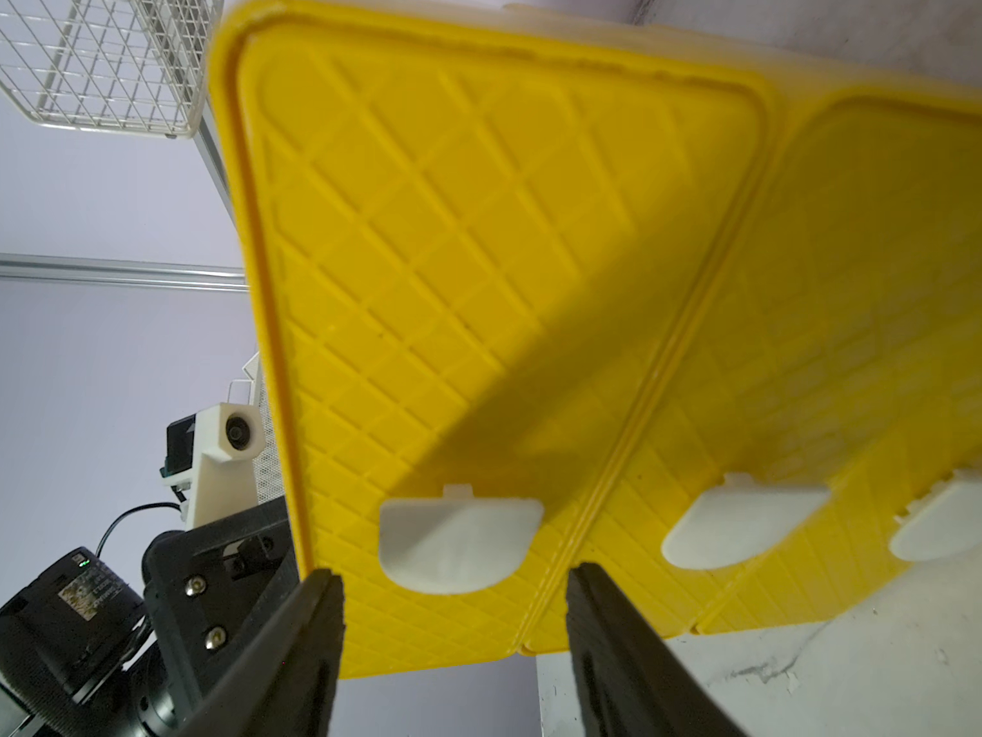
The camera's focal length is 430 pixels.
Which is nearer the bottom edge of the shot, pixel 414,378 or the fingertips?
The fingertips.

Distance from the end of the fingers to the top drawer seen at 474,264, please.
6.9 cm.

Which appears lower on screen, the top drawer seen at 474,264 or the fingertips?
The fingertips.

